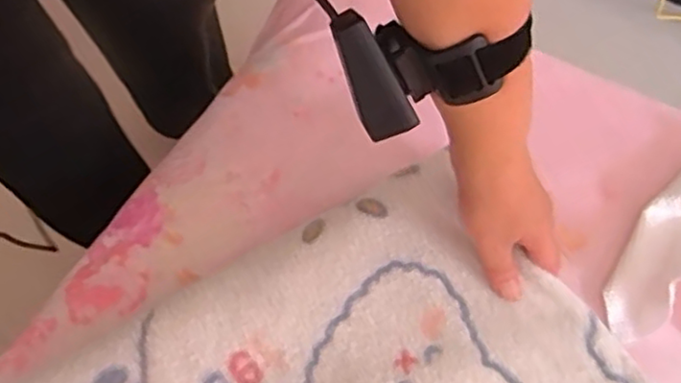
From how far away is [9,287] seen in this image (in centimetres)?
111.0

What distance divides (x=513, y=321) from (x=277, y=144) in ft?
0.84

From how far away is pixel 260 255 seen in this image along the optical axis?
0.49m

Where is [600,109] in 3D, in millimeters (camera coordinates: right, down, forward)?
(229, -72, 573)

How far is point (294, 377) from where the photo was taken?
44.6cm

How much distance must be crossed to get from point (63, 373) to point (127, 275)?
0.11 metres

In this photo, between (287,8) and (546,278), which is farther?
(287,8)

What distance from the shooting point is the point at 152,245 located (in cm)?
55.4

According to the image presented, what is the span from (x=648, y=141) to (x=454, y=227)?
205 millimetres

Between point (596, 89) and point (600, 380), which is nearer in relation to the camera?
point (600, 380)

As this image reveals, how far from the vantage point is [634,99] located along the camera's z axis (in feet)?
1.90

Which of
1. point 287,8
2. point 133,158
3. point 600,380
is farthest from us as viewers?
point 133,158

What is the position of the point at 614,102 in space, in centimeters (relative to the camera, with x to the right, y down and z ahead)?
(24.2, -7.9, 57.5)

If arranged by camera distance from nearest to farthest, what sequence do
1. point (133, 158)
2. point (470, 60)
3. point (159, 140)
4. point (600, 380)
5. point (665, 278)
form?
point (470, 60) → point (600, 380) → point (665, 278) → point (133, 158) → point (159, 140)

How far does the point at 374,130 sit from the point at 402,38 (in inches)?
2.20

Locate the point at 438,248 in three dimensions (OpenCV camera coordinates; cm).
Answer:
(7.0, 4.0, 47.1)

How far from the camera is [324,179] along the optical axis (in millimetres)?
579

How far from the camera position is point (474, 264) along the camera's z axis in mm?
467

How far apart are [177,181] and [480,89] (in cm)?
32.2

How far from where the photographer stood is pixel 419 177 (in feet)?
1.65

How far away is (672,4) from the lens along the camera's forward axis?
1247 millimetres

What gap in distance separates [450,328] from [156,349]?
0.20 meters

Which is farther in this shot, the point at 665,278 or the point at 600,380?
the point at 665,278
